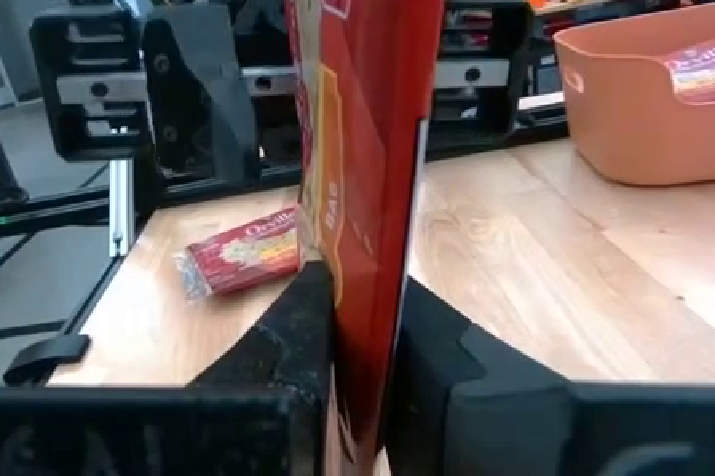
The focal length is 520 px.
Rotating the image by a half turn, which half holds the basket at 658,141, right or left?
left
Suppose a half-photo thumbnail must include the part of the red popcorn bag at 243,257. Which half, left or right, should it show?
left
